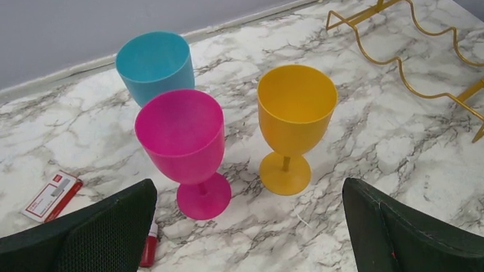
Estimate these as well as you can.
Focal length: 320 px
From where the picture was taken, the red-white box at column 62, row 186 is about 43.0 cm away.
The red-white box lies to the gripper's left.
